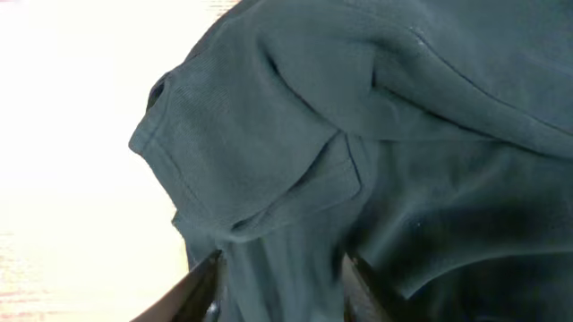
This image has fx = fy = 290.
Q: For this image, is the camera closer to point [151, 90] or not, when compared with point [319, 271]?
[A] Yes
[B] No
A: A
Q: distance camera point [143, 58]
[A] 15.2 centimeters
[B] 32.7 centimeters
A: A
Q: I'd like the distance from the camera to point [497, 156].
[A] 11.9 centimeters
[B] 17.2 centimeters
A: B
Q: At what distance from the camera does point [417, 178] appear?
[A] 17.3 centimeters
[B] 10.4 centimeters
[C] 6.2 centimeters
[D] 3.7 centimeters
A: A
Q: Give me the direct distance from point [497, 156] to point [319, 271].
[A] 12.9 centimeters
[B] 34.1 centimeters
[C] 21.0 centimeters
[D] 55.4 centimeters
A: A
Q: Depth estimate for point [522, 233], please.
[A] 13.0 centimeters
[B] 18.2 centimeters
A: B
Q: Check whether the distance from the camera to point [364, 171] exceeds 8.5 centimeters.
[A] Yes
[B] No
A: A
